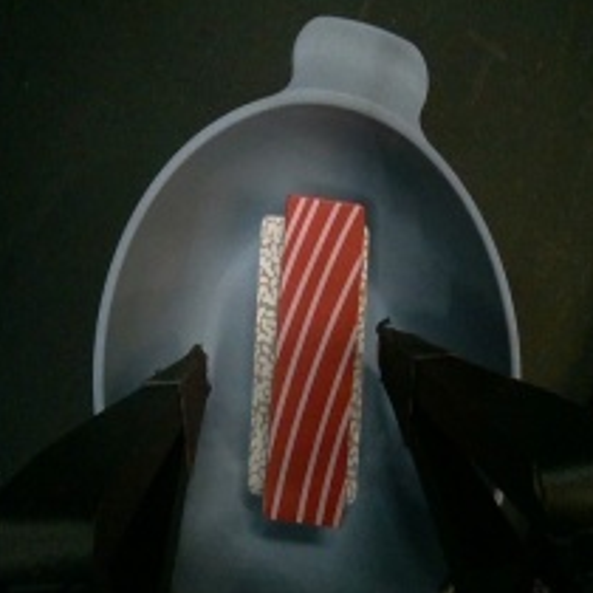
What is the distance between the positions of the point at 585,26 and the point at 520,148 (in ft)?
0.137

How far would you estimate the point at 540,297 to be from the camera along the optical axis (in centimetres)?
16.6

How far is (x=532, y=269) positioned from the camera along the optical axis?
0.544 ft

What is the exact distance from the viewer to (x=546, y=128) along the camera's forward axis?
16.6cm

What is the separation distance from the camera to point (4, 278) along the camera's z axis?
0.567 ft

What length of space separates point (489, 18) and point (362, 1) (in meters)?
0.048

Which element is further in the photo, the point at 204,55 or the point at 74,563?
the point at 204,55

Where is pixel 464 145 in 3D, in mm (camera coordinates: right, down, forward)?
(63, -43, 167)

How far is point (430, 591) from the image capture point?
5.00 inches

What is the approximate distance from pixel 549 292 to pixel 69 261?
0.604 feet

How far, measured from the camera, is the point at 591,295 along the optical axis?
0.543 feet

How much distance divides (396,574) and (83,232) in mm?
146

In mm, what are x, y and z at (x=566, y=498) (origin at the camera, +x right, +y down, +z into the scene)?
(44, 25, 73)

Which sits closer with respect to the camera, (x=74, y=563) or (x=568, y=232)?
(x=74, y=563)

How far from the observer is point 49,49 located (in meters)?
0.172

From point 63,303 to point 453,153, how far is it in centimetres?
15.7

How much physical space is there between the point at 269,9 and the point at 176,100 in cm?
4.5

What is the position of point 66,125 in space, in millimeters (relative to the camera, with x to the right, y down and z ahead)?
(-91, -51, 172)

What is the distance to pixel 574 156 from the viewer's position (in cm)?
16.6

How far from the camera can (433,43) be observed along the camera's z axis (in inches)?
6.57

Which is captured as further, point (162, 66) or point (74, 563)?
point (162, 66)
